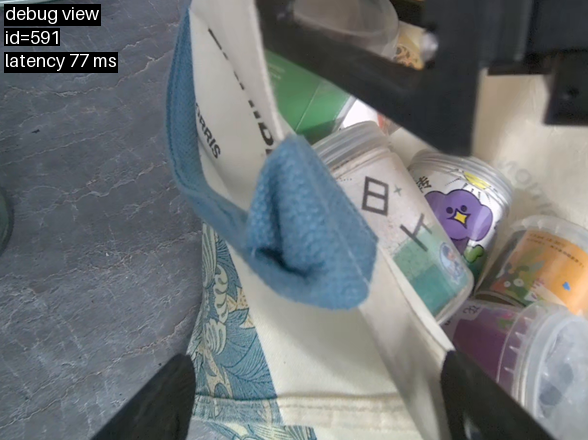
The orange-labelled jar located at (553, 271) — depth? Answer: around 0.193 meters
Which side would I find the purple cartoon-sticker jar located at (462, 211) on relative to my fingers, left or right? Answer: right
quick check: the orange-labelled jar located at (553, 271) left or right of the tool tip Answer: right
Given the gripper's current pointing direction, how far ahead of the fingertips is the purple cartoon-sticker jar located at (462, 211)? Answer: around 0.126 meters
